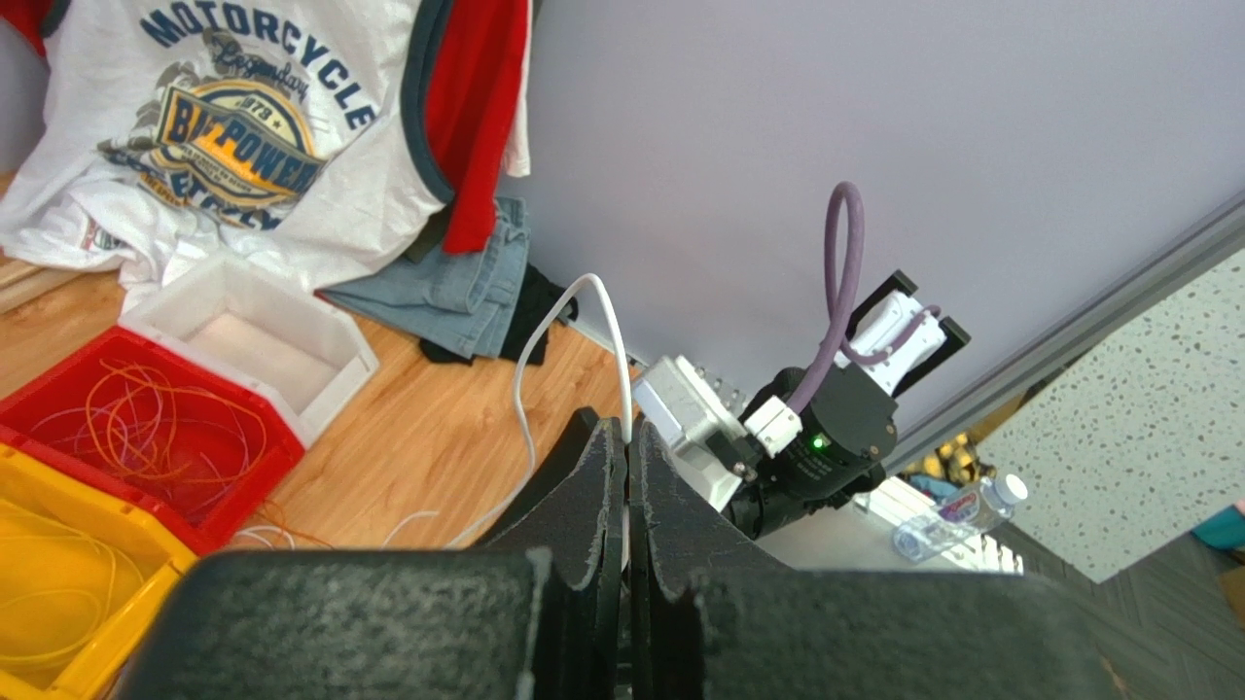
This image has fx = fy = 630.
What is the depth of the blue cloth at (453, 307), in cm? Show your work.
Actual span ≈ 13.6 cm
Endpoints: (426, 255), (479, 354)
Span in pixels = √((479 − 426)² + (354 − 255)²) = 112 px
Distance from the camera = focal length × actual span / span in pixels = 630 × 13.6 / 112 = 76.5 cm
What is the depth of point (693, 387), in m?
0.27
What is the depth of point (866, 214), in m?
0.67
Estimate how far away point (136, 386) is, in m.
0.53
